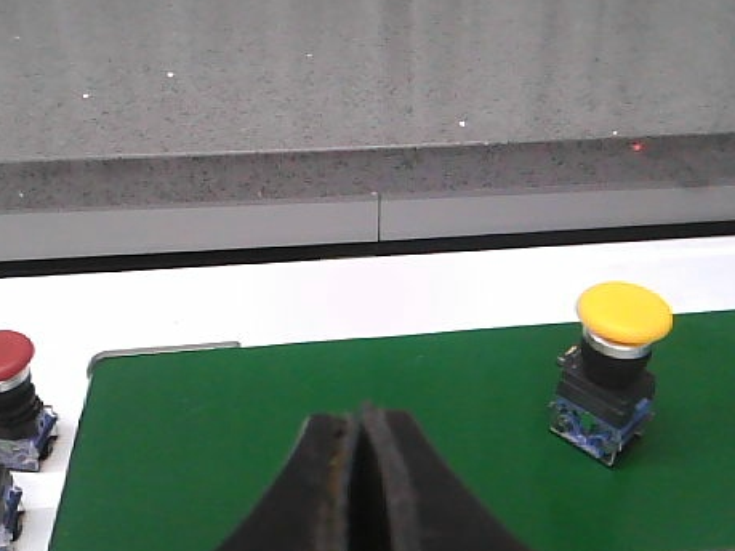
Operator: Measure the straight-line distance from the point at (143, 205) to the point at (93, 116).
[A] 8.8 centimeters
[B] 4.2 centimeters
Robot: [A] 8.8 centimeters
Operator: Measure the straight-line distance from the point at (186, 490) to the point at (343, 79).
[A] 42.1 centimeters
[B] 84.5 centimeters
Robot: [A] 42.1 centimeters
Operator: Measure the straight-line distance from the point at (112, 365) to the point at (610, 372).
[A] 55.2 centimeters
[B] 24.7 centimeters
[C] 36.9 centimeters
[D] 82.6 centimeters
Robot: [B] 24.7 centimeters
